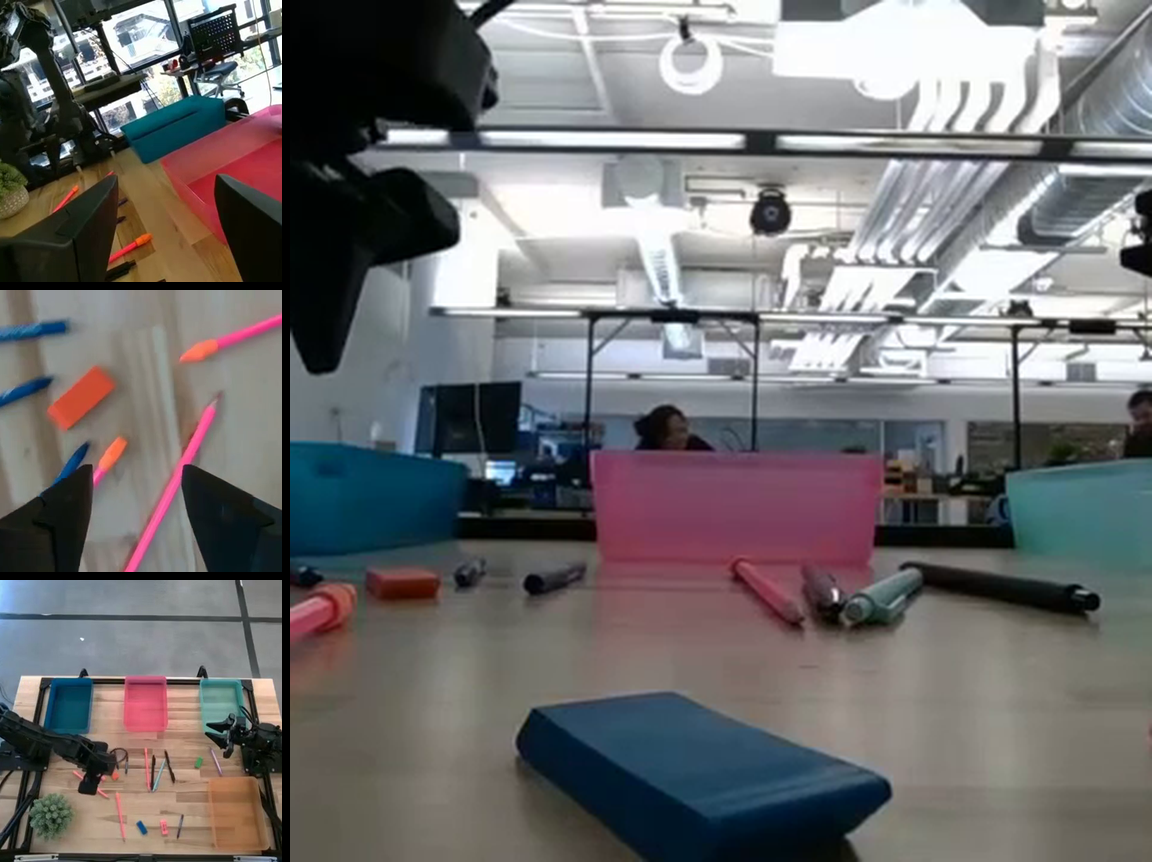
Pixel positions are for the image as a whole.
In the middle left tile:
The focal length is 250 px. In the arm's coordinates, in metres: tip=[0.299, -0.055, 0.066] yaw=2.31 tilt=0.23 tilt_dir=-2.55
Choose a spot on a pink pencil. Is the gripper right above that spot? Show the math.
Pink pencil: pixel (175, 489)
Spot straight below the gripper: (129, 445)
Offset right in the picture ≈ 0.036 m
Offset up in the picture ≈ -0.034 m
Picture right, in the arm's axes = (cos(yaw), sin(yaw)) = (cos(2.31), sin(2.31)) = (-0.674, 0.739)
Picture up, in the arm's axes = (-sin(yaw), cos(yaw)) = (-0.739, -0.674)
Move = offset right × picture right + offset up × picture up = 0.036 × (-0.674, 0.739) + (-0.034) × (-0.739, -0.674) = (0.001, 0.050) m
New position = tip + move = (0.299, -0.055) + (0.001, 0.050) = (0.300, -0.005) m
Length of the move = √(0.001² + 0.050²) = 0.050 m
Lined up (within 0.02 m)? 0.050 ≥ 0.02, so no
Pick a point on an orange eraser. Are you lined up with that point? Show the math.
Orange eraser: pixel (82, 397)
Spot straight below the gripper: (129, 445)
Offset right in the picture ≈ -0.034 m
Offset up in the picture ≈ 0.037 m
Picture right, in the arm's axes = (cos(yaw), sin(yaw)) = (cos(2.31), sin(2.31)) = (-0.674, 0.739)
Picture up, in the arm's axes = (-sin(yaw), cos(yaw)) = (-0.739, -0.674)
Move = offset right × picture right + offset up × picture up = -0.034 × (-0.674, 0.739) + 0.037 × (-0.739, -0.674) = (-0.004, -0.050) m
New position = tip + move = (0.299, -0.055) + (-0.004, -0.050) = (0.295, -0.105) m
Length of the move = √((-0.004)² + (-0.050)²) = 0.050 m
Lined up (within 0.02 m)? 0.050 ≥ 0.02, so no
